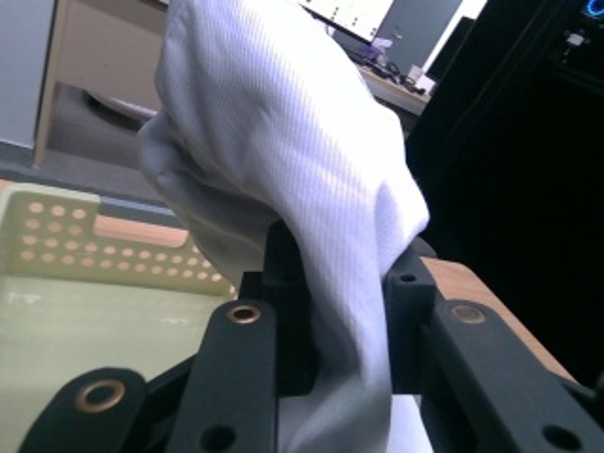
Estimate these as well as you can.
**Question:** Any basket in view? Reply YES or NO.
**Answer:** YES

**Question:** In this picture, how far from the camera is the cloth @ (302, 178) (centimeters)? Answer in a sentence.
**Answer:** It's 7.9 cm away.

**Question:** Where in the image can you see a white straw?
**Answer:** There isn't a white straw in this view.

